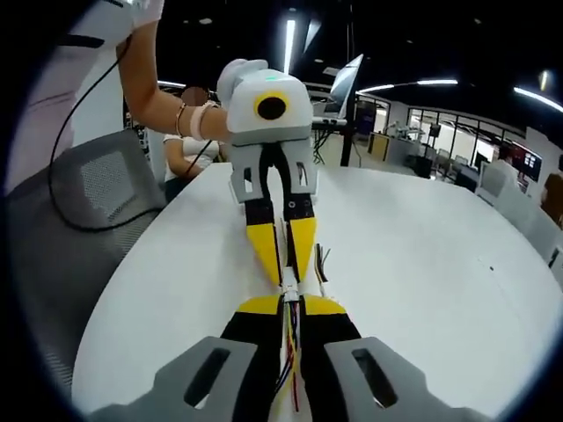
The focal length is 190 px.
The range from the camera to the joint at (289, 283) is 130 mm.
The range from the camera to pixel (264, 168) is 176 mm.
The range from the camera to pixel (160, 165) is 718 mm.
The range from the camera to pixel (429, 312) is 132 mm.
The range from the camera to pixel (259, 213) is 145 mm.
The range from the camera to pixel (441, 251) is 219 mm.
